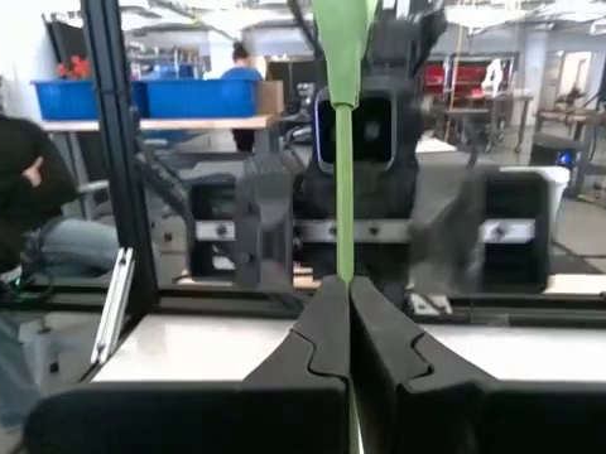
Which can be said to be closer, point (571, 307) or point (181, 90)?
point (571, 307)

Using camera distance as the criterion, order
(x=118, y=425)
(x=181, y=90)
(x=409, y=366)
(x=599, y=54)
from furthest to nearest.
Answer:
(x=599, y=54) → (x=181, y=90) → (x=409, y=366) → (x=118, y=425)

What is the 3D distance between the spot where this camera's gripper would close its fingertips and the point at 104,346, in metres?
0.506

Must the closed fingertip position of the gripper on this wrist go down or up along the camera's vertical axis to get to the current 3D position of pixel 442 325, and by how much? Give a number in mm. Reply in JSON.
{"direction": "down", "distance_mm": 121}

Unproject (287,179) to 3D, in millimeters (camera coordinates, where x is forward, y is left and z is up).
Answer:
(210, 8, 24)

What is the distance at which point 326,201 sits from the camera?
0.206 metres

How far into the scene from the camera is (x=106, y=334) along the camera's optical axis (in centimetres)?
52.5

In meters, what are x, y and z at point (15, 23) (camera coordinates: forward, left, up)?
(3.093, 2.172, 1.542)

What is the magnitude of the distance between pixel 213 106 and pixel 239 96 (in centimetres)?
15.1

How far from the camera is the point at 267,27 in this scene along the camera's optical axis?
11.475ft

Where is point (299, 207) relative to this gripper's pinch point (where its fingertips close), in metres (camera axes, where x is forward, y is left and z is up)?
(0.103, 0.013, 0.029)

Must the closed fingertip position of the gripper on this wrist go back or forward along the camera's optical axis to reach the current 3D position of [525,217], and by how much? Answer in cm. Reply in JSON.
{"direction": "forward", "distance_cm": 9.4}

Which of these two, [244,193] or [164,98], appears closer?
[244,193]

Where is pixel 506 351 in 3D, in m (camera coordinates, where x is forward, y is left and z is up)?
(0.517, -0.261, -0.159)

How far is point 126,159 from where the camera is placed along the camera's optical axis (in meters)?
0.527

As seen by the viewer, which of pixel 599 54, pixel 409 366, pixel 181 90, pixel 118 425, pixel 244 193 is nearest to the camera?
pixel 118 425

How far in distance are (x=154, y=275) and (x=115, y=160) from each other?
0.569 feet

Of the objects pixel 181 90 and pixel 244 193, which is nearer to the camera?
pixel 244 193

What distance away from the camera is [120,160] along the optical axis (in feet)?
1.728

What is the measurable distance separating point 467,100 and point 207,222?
15.381ft

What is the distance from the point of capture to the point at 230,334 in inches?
22.10

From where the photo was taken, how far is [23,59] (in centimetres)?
314.7

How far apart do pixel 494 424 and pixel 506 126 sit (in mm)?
4911

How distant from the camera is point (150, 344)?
0.540 m

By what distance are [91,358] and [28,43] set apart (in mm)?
3607

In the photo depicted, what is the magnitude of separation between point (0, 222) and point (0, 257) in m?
0.054

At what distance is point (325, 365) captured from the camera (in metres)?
0.062
